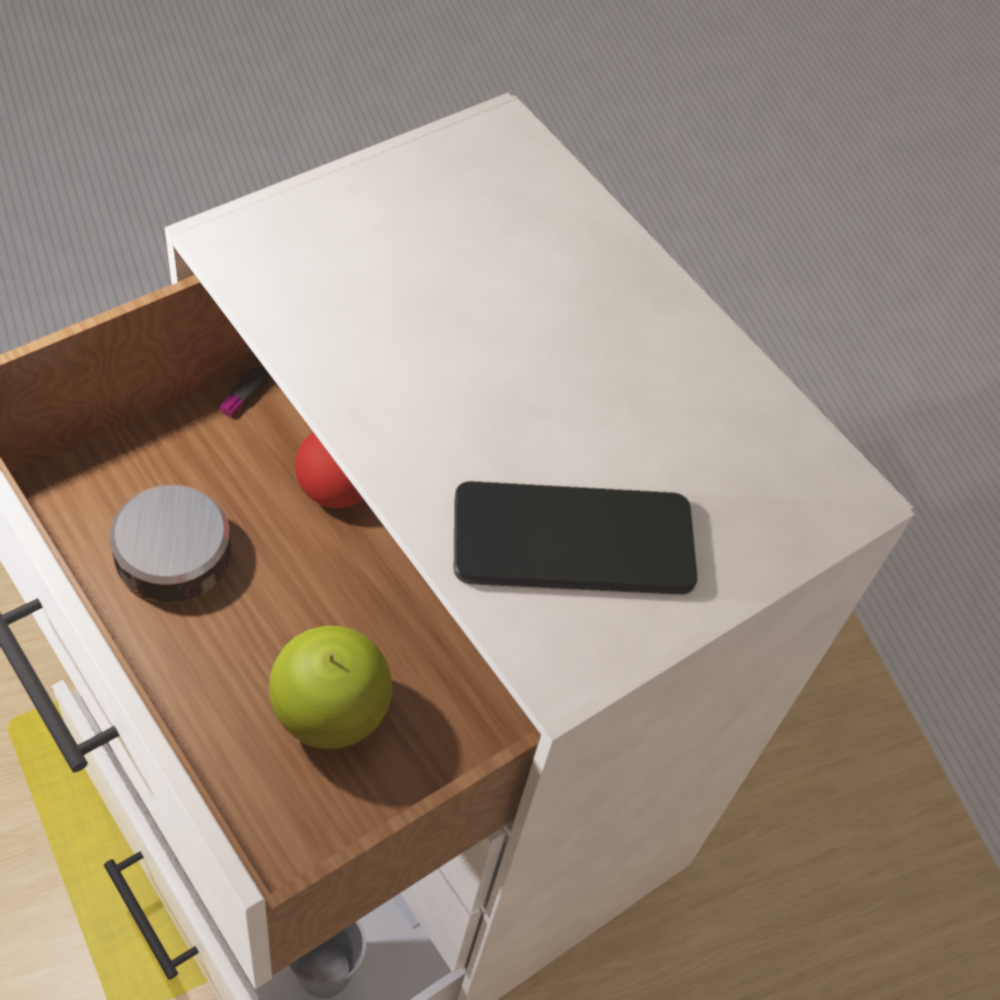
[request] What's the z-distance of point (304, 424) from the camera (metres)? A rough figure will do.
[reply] About 1.14m
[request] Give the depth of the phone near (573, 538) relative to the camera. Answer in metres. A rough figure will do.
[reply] About 0.89m
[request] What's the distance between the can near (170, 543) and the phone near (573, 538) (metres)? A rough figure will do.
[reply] About 0.31m
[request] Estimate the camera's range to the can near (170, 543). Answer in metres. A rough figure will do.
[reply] About 1.02m
